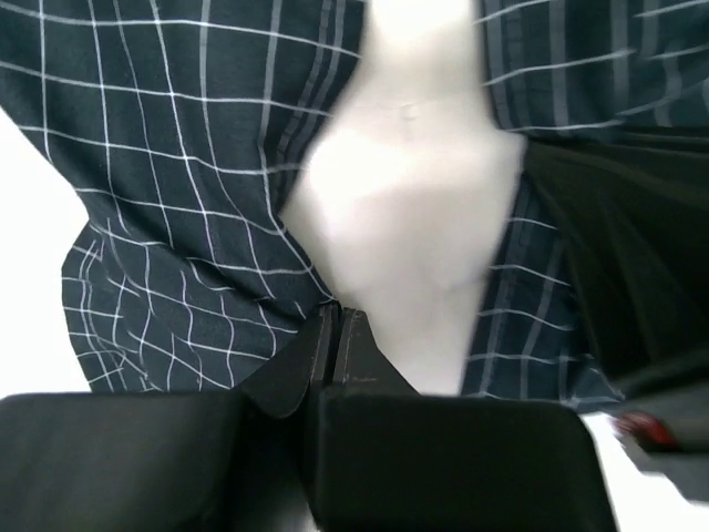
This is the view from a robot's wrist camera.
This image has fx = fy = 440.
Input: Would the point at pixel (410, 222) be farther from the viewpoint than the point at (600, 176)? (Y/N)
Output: Y
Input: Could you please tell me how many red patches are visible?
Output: One
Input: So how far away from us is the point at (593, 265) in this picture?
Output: The camera is 12.5 cm from the point at (593, 265).
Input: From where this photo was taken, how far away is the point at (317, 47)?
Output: 11.5 cm.
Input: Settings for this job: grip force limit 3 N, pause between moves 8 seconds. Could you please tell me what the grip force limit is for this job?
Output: 3 N
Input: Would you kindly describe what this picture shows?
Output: A black gripper is at the edge of dark checked fabric with white lines, which lies open over a smooth white form, while another dark device is visible on the right.
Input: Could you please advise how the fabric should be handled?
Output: Hold it gently and avoid tugging.
